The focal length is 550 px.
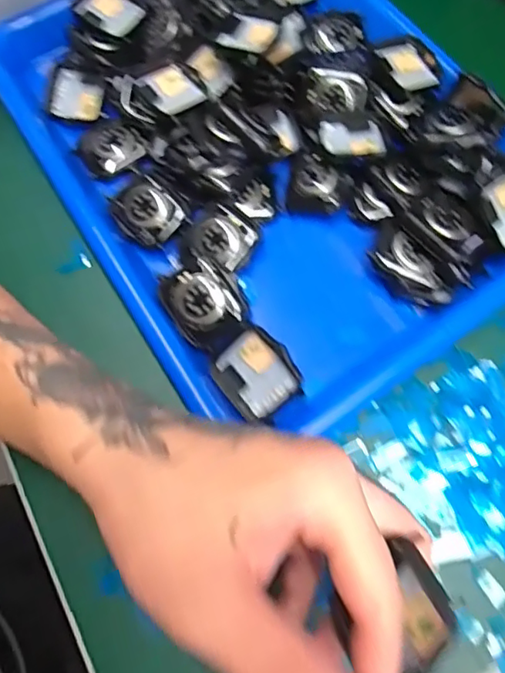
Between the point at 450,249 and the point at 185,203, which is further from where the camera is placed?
the point at 185,203

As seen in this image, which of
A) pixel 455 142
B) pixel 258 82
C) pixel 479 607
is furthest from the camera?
pixel 258 82

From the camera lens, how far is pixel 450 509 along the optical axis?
0.922 ft

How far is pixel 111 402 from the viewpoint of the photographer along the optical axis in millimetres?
211

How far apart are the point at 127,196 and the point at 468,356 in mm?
213

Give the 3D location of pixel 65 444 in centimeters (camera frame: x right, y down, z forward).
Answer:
(-6.5, 3.6, 20.2)

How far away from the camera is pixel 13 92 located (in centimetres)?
34.8

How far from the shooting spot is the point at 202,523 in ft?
0.59

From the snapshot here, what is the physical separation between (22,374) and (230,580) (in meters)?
0.11

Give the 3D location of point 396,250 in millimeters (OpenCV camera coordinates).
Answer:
(79, -48, 292)

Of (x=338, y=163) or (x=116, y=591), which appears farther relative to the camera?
(x=338, y=163)

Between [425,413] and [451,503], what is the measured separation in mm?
44

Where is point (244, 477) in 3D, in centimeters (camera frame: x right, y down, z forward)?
(-0.2, 4.4, 18.5)

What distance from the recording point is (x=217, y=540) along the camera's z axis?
0.18 metres

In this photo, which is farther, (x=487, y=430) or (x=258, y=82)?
(x=258, y=82)

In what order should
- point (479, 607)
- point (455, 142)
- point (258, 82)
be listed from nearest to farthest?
point (479, 607) < point (455, 142) < point (258, 82)

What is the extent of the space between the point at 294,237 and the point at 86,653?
230mm

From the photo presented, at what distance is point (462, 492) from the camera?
0.28 m

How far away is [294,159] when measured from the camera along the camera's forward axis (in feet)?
1.07

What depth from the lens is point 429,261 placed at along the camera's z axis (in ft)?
0.95

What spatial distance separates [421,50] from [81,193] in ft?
0.76

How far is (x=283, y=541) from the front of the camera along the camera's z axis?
183mm

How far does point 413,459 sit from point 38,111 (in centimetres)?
31.4
